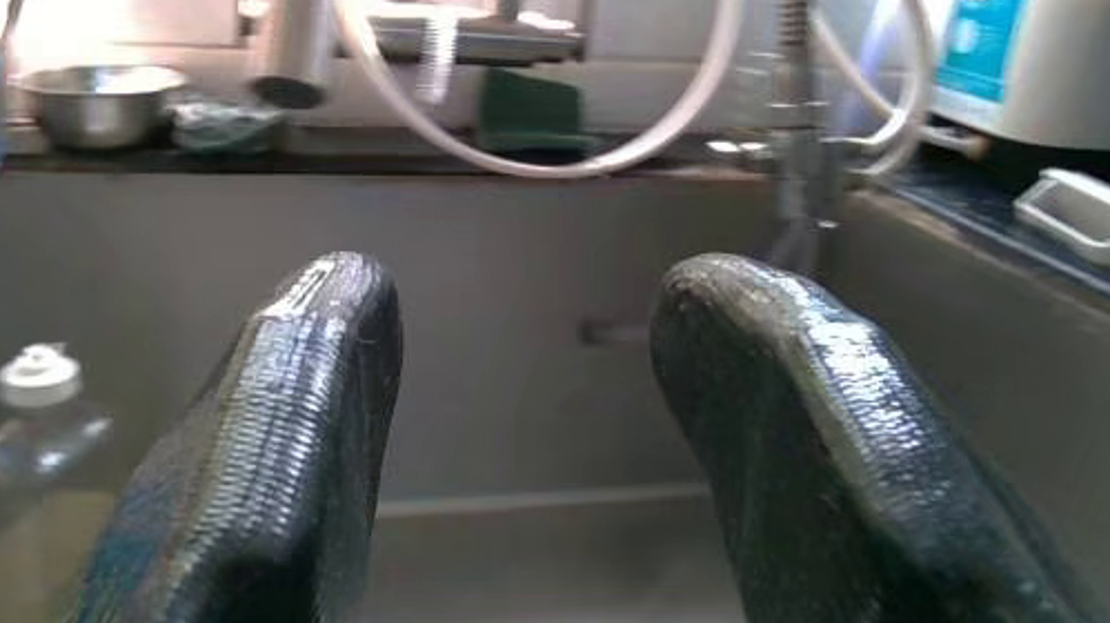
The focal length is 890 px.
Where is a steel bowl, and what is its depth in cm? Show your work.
Location: (85, 110)
Edge pixels: (32, 107), (167, 107)
Size in pixels = 167 - 32 = 135 px
Actual size ≈ 6.5 cm
Depth = focal length · actual size / size in pixels = 890 · 6.5 / 135 = 42.9 cm
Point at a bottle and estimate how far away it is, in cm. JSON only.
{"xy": [36, 488], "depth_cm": 37.7}
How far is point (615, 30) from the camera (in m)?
0.535
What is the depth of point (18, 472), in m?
0.374
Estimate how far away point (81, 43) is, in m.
0.484
